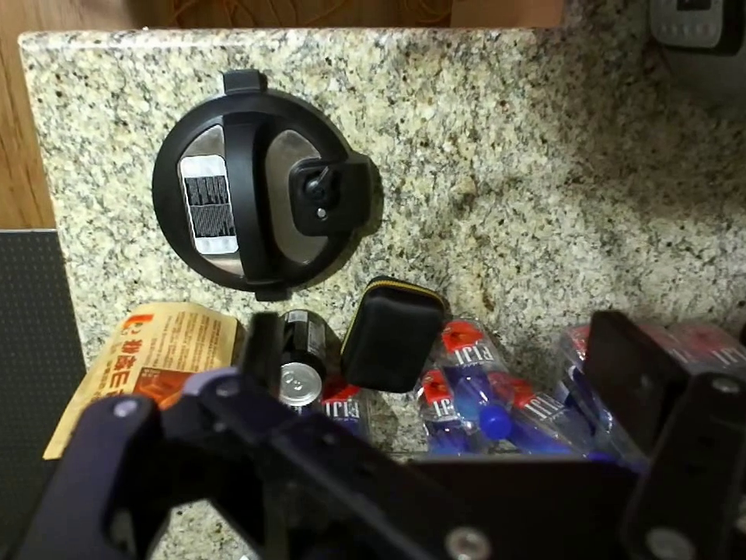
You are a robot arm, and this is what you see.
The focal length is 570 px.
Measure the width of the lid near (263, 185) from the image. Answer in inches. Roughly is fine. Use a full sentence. The real-world width of the lid near (263, 185) is close to 9 in.
